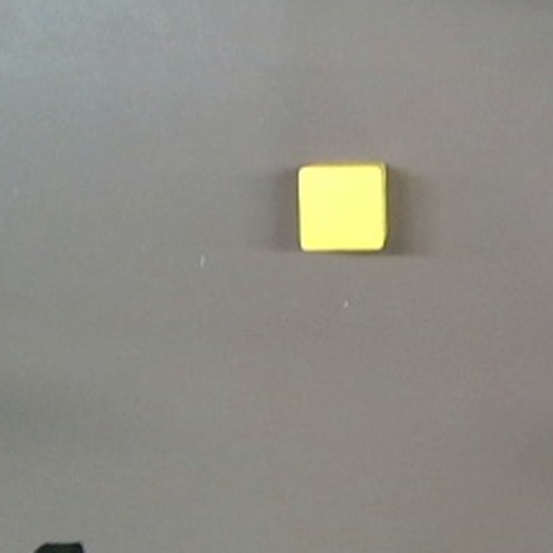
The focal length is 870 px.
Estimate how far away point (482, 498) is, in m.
0.589
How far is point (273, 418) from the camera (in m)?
0.584
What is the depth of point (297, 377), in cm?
57.9
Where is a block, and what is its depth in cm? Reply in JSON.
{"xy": [342, 197], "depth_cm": 50.9}
